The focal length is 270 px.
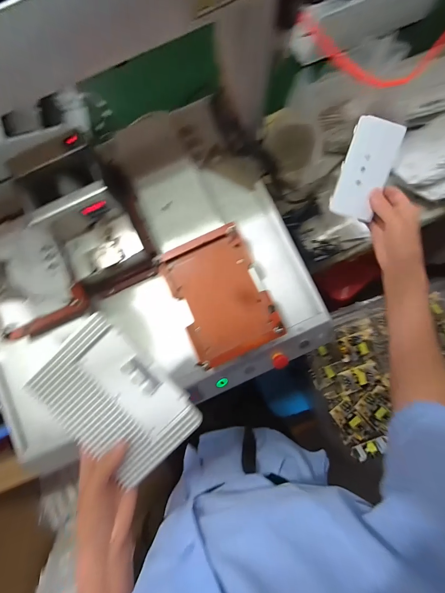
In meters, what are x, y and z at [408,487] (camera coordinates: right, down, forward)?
(0.172, 0.177, 0.250)

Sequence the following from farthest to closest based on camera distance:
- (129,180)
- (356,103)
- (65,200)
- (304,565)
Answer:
(356,103) → (129,180) → (65,200) → (304,565)

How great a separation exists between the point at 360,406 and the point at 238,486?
0.455m

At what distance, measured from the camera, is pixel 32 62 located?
1.452 feet

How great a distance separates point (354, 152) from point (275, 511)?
1.529ft

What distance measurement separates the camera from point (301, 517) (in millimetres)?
241

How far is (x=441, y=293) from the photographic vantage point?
78.8cm

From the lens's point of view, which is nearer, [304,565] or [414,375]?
[304,565]

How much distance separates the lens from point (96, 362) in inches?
13.02

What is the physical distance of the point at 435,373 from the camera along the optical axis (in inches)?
15.25

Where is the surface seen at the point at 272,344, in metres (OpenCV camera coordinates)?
(0.096, 0.092, 0.516)

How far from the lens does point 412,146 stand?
63.0cm

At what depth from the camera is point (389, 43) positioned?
533 mm

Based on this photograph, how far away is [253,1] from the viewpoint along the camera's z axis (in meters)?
0.309

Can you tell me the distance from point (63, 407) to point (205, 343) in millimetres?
225

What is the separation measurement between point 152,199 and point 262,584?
542 mm

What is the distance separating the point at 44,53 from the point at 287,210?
53.2cm

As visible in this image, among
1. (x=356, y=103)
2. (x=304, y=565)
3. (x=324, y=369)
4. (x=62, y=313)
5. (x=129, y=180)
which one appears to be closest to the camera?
(x=304, y=565)

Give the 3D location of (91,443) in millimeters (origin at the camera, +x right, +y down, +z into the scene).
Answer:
(-161, 180, 331)

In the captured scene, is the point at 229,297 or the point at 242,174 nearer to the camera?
the point at 229,297

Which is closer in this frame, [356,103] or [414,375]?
[414,375]

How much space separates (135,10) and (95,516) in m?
0.797

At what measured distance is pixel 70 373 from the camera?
0.329m
